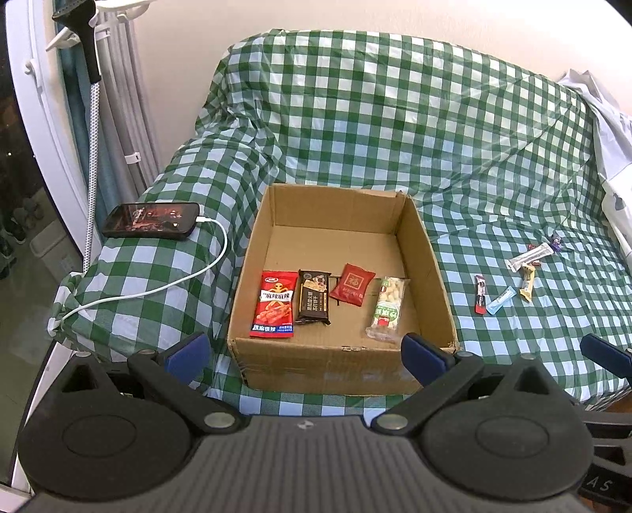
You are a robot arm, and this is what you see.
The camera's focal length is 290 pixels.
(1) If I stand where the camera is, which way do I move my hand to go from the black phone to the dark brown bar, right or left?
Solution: right
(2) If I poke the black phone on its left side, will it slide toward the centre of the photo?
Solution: yes
